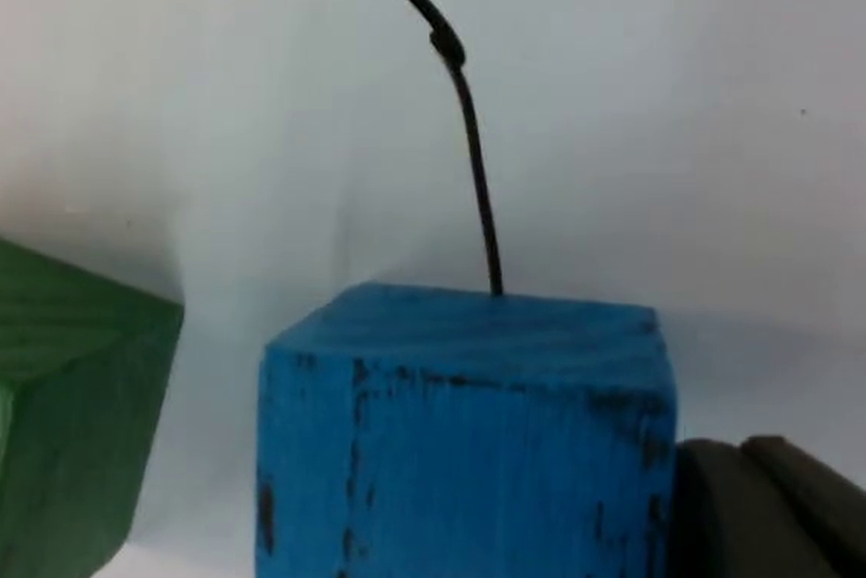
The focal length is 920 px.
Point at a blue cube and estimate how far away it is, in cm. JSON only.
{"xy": [463, 443], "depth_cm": 11.4}
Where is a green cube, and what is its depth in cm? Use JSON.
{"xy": [35, 360], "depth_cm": 13.6}
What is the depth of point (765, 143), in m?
0.147
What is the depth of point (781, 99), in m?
0.146
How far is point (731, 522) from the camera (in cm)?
9.5
